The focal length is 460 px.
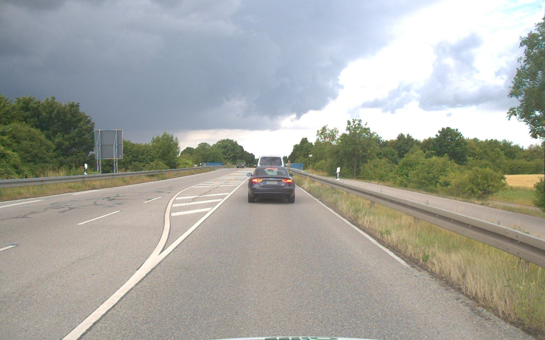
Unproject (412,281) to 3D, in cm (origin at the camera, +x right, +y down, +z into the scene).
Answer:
(180, 144, 608)

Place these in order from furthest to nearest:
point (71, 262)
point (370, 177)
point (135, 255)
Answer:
point (370, 177)
point (135, 255)
point (71, 262)

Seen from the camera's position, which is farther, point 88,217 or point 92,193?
point 92,193

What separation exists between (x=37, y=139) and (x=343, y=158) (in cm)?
2963

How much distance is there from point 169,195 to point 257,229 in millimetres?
11231

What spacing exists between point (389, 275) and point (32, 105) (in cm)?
4828

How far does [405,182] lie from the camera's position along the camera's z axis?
32.0 meters

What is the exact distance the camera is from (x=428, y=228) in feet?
29.9

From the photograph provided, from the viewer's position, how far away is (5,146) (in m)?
34.4

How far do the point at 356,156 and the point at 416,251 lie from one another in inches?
1612

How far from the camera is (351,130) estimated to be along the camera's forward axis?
1864 inches

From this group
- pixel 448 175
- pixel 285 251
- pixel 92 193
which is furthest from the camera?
pixel 448 175

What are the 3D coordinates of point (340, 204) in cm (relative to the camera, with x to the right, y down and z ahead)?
(212, 118, 1520)

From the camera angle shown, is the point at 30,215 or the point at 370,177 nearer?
the point at 30,215

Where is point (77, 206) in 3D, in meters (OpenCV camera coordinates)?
(-6.67, 1.25, 15.35)

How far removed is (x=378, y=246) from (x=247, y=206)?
820cm

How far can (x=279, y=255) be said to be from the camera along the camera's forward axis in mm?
7619

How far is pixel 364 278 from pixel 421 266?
115 cm

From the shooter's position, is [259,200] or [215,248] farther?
[259,200]

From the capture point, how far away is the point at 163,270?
255 inches

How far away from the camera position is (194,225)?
11013 mm

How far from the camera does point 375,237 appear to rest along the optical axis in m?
9.59

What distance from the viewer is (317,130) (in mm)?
63319
